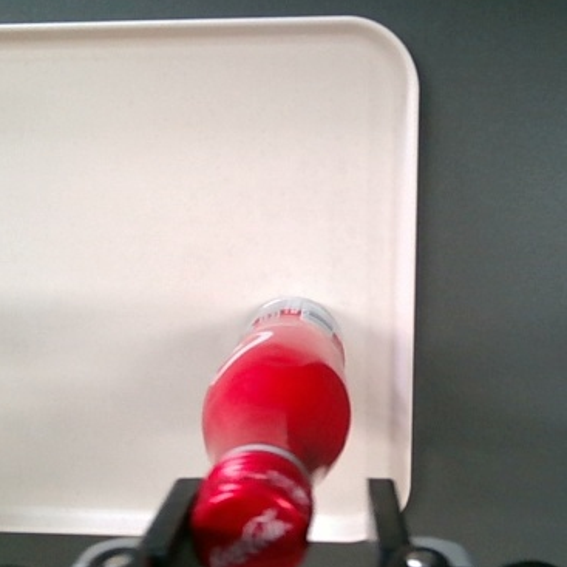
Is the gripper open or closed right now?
It's open.

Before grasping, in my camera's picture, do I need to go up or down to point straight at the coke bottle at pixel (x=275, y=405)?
Up

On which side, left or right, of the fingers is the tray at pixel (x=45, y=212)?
Left

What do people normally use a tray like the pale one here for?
It is normally used for carrying or holding items such as food and drinks.

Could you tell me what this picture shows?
A red bottle with white lettering is between the dark fingers of a gripper, above a pale tray with rounded corners on a dark grey surface.

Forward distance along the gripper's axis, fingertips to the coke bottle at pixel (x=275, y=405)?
0.020 meters

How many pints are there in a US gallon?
There are 8 pints in a US gallon.

